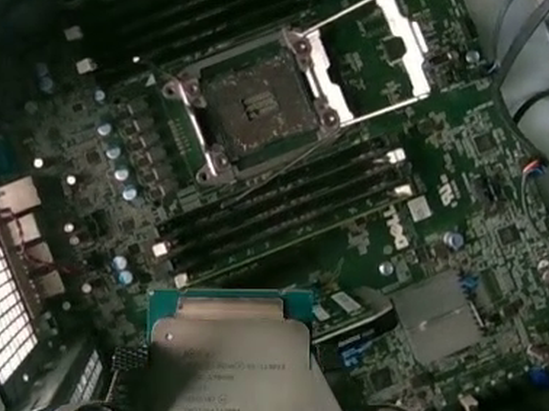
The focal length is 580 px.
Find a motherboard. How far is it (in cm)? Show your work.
Position in the image: (265, 119)
Edge pixels: (29, 278), (508, 131)
Apparent size = sqrt((508 - 29)^2 + (278 - 131)^2) = 501 px
Physical size ≈ 30.1 cm
Depth = focal length * physical size / apparent size = 580 * 30.1 / 501 = 34.8 cm
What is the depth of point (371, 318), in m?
0.279
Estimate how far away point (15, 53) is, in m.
0.346
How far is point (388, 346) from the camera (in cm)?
34.8
